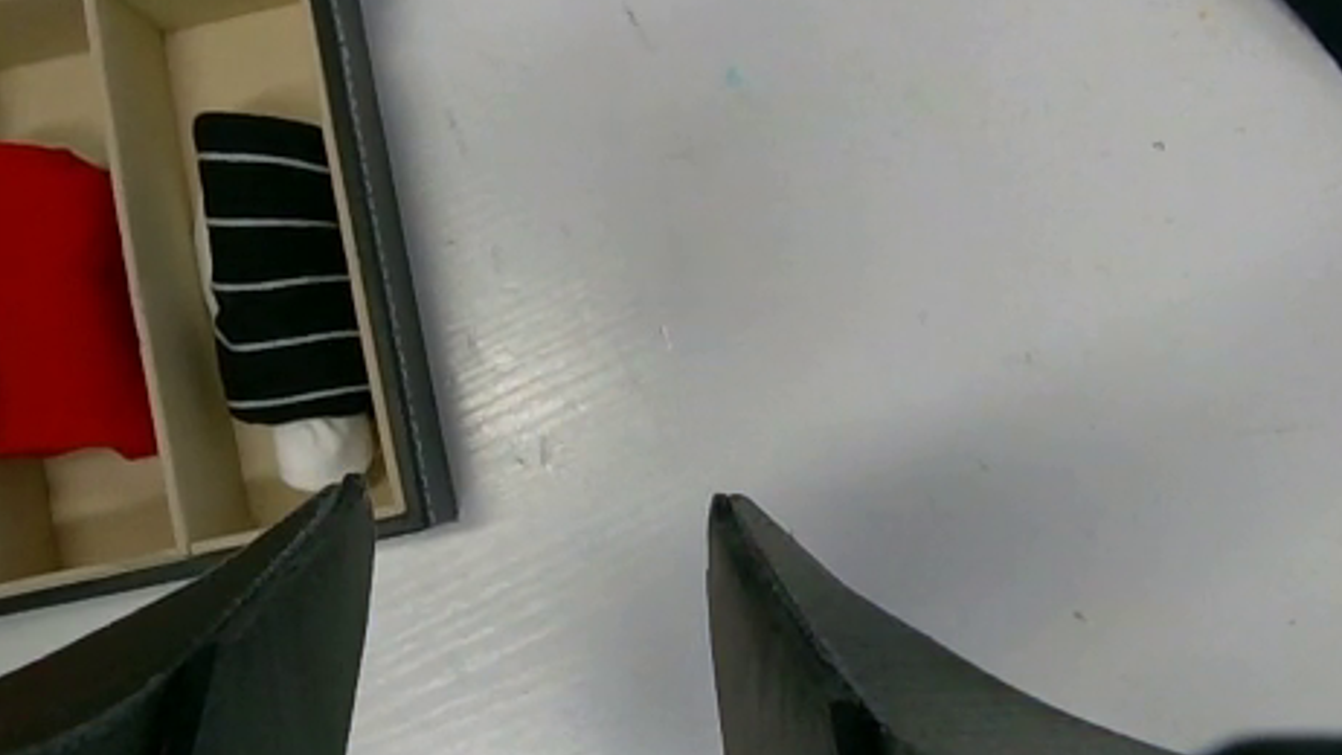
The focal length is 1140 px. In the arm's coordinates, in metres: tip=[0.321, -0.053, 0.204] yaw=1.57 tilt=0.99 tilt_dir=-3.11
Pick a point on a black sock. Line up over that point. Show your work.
Black sock: at (291, 364)
Going straight down, the gripper lands at: (598, 511)
Error right in the image ≈ -0.081 m
Error up in the image ≈ 0.039 m
Image right, in the arm's axes = (cos(yaw), sin(yaw)) = (cos(1.57), sin(1.57)) = (0.001, 1.000)
Image up, in the arm's axes = (-sin(yaw), cos(yaw)) = (-1.000, 0.001)
Move = error right × image right + error up × image up = -0.081 × (0.001, 1.000) + 0.039 × (-1.000, 0.001) = (-0.039, -0.081) m
New position = tip + move = (0.321, -0.053) + (-0.039, -0.081) = (0.282, -0.134) m
Distance to move = √((-0.039)² + (-0.081)²) = 0.090 m
Lined up to begin with (within 0.02 m)? 0.090 ≥ 0.02, so no
